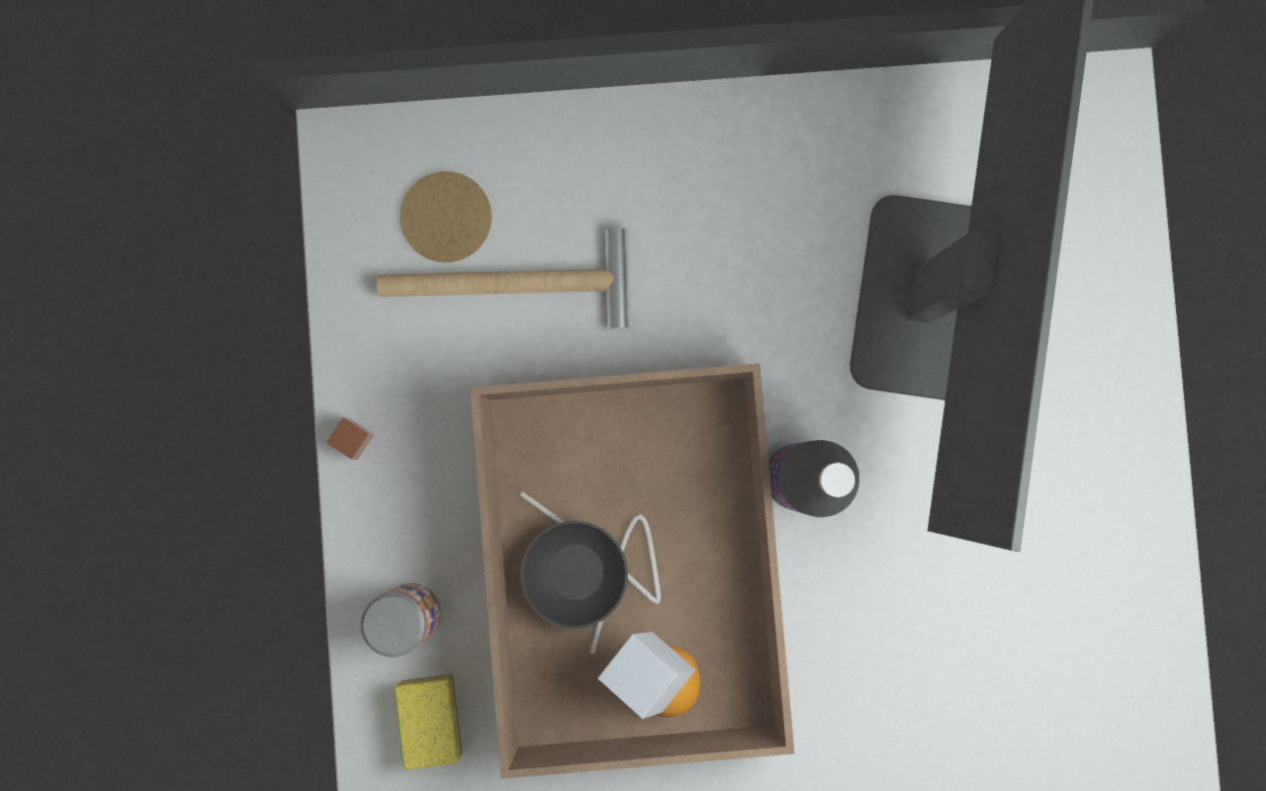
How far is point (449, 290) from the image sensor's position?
1.530 metres

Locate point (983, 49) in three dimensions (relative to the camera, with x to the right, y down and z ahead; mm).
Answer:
(386, -381, 1523)

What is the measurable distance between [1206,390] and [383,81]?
4.764ft

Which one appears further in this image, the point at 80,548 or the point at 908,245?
the point at 80,548

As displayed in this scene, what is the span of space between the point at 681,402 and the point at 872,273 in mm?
257

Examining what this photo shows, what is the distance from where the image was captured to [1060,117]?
1123 mm

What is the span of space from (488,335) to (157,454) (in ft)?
3.059

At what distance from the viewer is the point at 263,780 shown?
2212mm

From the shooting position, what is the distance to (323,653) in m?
2.222

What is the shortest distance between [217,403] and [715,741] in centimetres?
114.4

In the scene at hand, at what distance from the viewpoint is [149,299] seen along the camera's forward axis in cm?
225.1

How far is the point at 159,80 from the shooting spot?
2269 millimetres

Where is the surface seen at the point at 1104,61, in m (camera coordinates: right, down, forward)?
(0.532, -0.377, 1.562)

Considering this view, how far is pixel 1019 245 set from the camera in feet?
3.923

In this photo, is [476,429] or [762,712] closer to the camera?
[476,429]

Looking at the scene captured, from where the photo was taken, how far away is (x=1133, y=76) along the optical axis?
156.1 centimetres

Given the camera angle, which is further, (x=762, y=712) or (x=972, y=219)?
(x=762, y=712)
